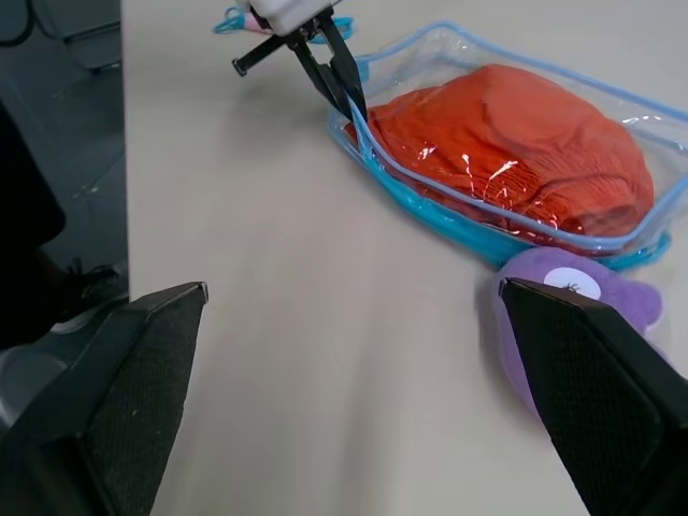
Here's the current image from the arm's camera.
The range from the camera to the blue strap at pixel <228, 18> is 47 centimetres.
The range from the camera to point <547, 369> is 8 centimetres.
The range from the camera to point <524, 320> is 9 centimetres.
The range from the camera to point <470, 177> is 27 centimetres.
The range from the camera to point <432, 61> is 39 centimetres.
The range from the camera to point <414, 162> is 29 centimetres.
